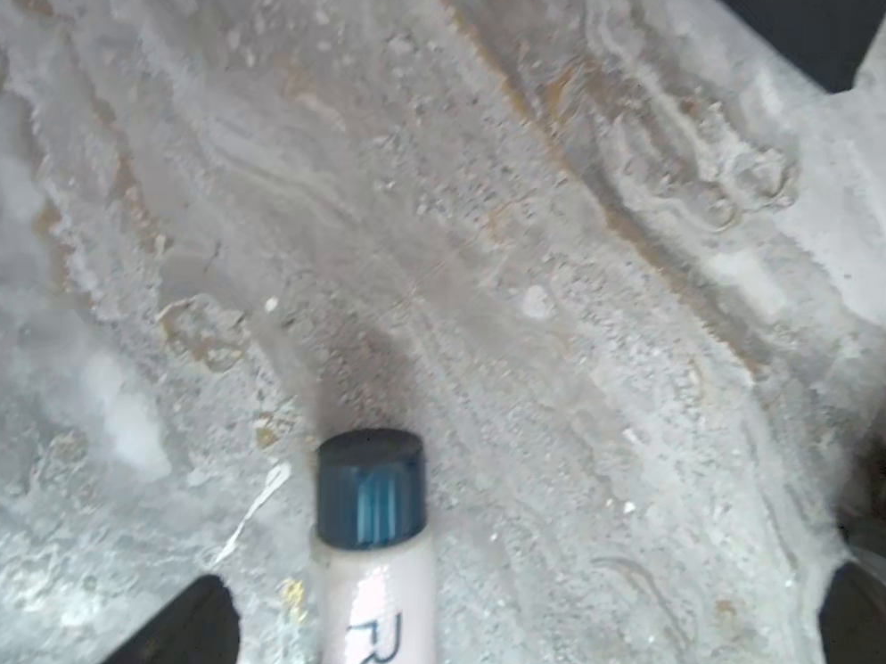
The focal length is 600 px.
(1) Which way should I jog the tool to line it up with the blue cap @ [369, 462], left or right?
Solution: left
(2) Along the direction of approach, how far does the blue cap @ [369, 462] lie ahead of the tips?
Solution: around 1.8 inches
